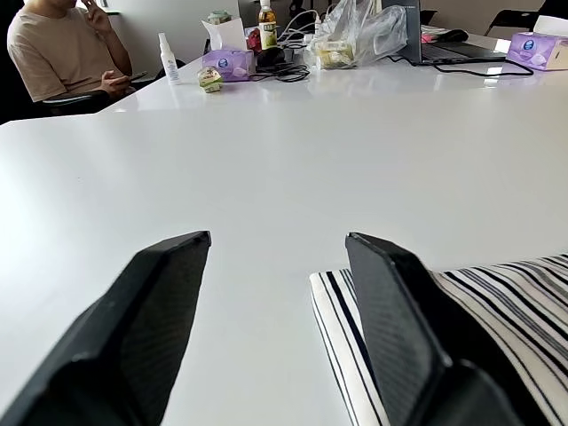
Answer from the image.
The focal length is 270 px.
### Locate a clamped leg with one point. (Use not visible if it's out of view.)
not visible

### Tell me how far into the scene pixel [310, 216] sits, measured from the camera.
23.5 cm

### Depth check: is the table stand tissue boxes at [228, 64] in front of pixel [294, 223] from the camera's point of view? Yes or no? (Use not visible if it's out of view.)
no

